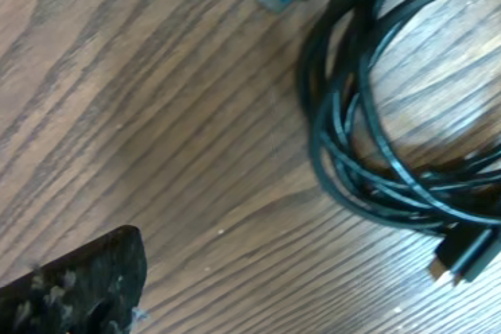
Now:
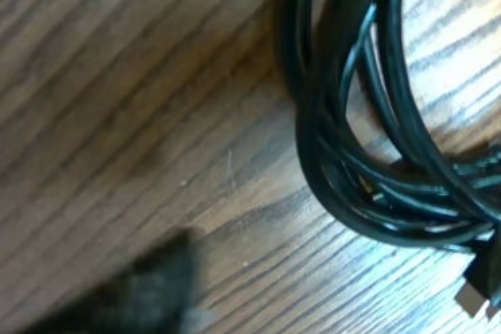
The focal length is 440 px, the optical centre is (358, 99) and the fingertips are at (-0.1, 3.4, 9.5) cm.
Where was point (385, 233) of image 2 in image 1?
[380, 218]
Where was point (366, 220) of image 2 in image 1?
[364, 205]
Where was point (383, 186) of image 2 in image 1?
[377, 185]
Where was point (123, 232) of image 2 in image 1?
[205, 203]
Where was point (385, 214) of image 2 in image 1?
[381, 204]
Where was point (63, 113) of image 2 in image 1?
[174, 124]
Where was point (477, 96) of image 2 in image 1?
[453, 122]
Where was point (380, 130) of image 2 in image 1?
[379, 145]
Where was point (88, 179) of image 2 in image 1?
[185, 167]
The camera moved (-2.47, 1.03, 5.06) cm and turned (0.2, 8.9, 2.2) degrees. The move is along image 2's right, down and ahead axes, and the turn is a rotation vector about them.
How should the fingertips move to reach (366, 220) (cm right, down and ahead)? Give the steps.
Match in image 1: (364, 205)
Lens distortion: small
With the camera's turn undone = (364, 205) rotated by (-0.2, -8.9, -2.2) degrees = (299, 209)
Shift in x = 299 - 366 = -67 px
Pixels from centre = 299 - 358 = -59 px
Depth = (focal length · move right - pixels from centre · move ahead) / shift = (440 · (-2.47) - (-59) · 5.06) / (-67) = (-1086.8 - (-298.54)) / (-67) = -788.26 / (-67) = 11.8 cm
Right of the camera = (x - centre x) · depth / focal length = (366 - 358) · 11.8 / 440 = 0.2 cm
Down from the camera = (y - centre y) · depth / focal length = (220 - 99) · 11.8 / 440 = 3.2 cm
From the fingertips = (right, down, depth) - fingertips = (0.2, 3.2, 11.8) - (-0.1, 3.4, 9.5) = (0.3, -0.2, 2.3) cm
Between the fingers? no
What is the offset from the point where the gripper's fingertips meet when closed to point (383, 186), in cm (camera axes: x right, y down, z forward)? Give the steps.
Match in image 1: (377, 185)
Lens distortion: small
With the camera's turn undone = (377, 185) rotated by (-0.2, -8.9, -2.2) degrees = (312, 188)
Shift in x = 312 - 383 = -71 px
Pixels from centre = 312 - 358 = -46 px
Depth = (focal length · move right - pixels from centre · move ahead) / shift = (440 · (-2.47) - (-46) · 5.06) / (-71) = (-1086.8 - (-232.76)) / (-71) = -854.04 / (-71) = 12.0 cm
Right of the camera = (x - centre x) · depth / focal length = (383 - 358) · 12.0 / 440 = 0.7 cm
Down from the camera = (y - centre y) · depth / focal length = (186 - 99) · 12.0 / 440 = 2.4 cm
From the fingertips = (right, down, depth) - fingertips = (0.7, 2.4, 12.0) - (-0.1, 3.4, 9.5) = (0.8, -1.0, 2.5) cm
Between the fingers? no
